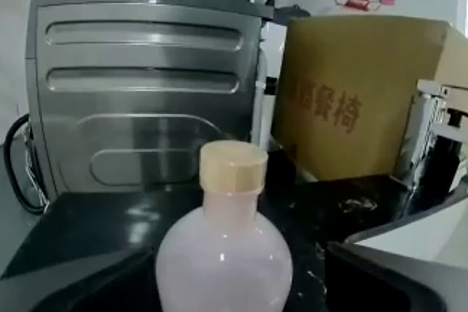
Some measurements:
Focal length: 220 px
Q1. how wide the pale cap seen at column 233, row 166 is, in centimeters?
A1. 3 centimeters

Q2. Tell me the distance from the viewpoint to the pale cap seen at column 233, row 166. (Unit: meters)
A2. 0.10 meters

